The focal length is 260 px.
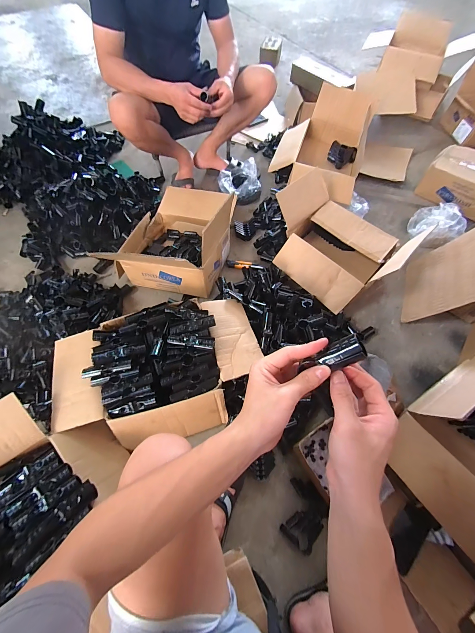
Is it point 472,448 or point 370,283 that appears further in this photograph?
point 370,283

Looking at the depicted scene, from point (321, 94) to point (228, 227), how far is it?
0.861 m

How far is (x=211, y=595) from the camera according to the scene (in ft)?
1.330

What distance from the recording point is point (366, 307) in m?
0.986

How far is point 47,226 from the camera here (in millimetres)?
1071

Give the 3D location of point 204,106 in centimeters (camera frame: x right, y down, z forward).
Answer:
(-11.8, -74.4, 91.6)

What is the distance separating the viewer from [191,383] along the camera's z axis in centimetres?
69.3

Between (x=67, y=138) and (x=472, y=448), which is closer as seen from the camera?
(x=472, y=448)

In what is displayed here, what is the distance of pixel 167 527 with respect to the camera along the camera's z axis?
27.8 centimetres

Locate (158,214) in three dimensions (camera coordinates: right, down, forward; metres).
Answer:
(-0.320, -0.415, 1.056)

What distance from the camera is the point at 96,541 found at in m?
0.262

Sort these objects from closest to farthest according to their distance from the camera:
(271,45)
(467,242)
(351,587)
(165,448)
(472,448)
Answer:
(351,587) → (165,448) → (472,448) → (467,242) → (271,45)

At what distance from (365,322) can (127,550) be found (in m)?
0.927

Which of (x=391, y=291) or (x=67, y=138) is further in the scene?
(x=67, y=138)

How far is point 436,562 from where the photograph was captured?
625 millimetres

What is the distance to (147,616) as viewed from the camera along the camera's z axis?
0.333m

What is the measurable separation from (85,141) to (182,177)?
58.6cm

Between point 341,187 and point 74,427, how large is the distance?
4.137 ft

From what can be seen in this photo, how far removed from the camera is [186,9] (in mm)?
940

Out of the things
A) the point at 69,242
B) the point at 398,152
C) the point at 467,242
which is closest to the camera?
the point at 467,242

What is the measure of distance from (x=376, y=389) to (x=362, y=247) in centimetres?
83.4

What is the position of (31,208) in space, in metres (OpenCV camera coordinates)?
(-0.928, -0.488, 1.168)

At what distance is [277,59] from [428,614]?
3.068 meters
